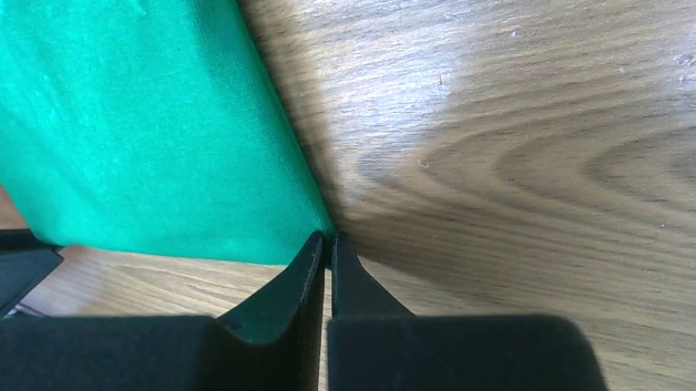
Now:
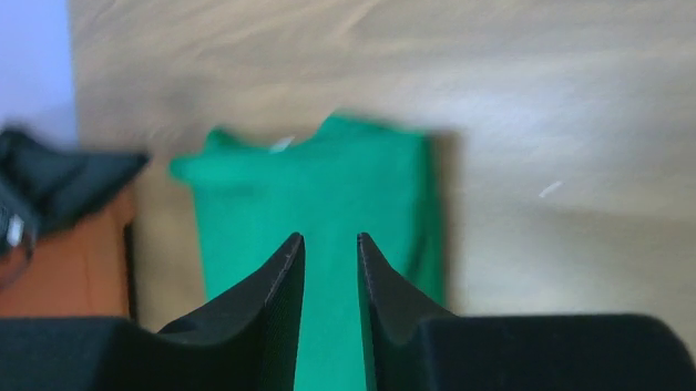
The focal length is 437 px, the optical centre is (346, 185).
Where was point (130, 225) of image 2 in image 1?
out of view
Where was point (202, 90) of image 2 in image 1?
out of view
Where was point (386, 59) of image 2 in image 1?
out of view
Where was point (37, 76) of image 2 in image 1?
out of view
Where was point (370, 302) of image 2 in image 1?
on the gripper
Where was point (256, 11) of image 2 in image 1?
out of view
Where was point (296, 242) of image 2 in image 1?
on the gripper
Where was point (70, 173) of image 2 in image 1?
out of view
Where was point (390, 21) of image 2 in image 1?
out of view
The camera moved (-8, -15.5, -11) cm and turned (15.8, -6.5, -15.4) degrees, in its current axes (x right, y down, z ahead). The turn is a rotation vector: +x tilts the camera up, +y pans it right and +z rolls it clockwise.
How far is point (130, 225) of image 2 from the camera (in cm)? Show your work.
In image 1: out of view, so can't triangulate
Depth ≈ 55.3 cm
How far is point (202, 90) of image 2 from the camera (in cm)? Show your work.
In image 1: out of view, so can't triangulate
Depth ≈ 40.4 cm
